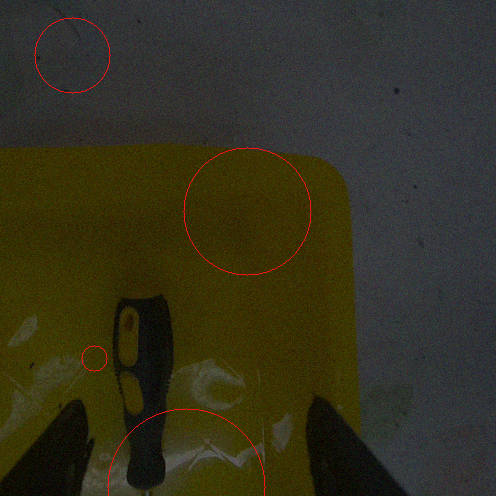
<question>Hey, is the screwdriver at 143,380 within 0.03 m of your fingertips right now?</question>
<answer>no</answer>
